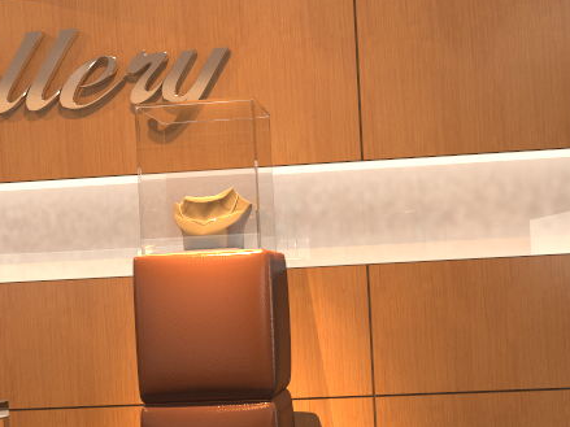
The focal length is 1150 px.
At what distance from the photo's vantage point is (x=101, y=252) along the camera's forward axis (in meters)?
4.62

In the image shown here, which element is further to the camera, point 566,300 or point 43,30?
point 43,30

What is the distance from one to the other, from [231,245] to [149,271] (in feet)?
0.92

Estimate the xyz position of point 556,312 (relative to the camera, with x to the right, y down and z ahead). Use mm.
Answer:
(1039, 378, 4390)

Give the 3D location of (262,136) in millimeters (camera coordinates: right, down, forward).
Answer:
(-75, -260, 3960)

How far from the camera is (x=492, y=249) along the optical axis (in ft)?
14.6

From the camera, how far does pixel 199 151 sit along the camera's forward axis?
3.80 meters

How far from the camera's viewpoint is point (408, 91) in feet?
14.8

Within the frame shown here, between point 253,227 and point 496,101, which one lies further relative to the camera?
point 496,101

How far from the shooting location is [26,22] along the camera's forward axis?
470 cm

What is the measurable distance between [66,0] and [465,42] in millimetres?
1595

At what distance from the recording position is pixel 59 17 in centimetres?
469

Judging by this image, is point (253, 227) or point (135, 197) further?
point (135, 197)

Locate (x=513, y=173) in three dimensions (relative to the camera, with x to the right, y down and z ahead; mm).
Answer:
(880, -153, 4446)

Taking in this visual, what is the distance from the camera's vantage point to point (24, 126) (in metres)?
4.68

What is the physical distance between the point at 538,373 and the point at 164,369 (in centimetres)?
152

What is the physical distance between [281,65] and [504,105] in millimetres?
883

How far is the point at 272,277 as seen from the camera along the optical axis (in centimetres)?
374

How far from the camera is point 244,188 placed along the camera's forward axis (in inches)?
149

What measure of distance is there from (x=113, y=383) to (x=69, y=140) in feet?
3.25

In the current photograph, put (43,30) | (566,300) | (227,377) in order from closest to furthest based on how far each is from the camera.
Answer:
(227,377) < (566,300) < (43,30)

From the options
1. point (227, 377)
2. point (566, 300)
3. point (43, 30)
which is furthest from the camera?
point (43, 30)

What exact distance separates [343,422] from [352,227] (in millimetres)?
762
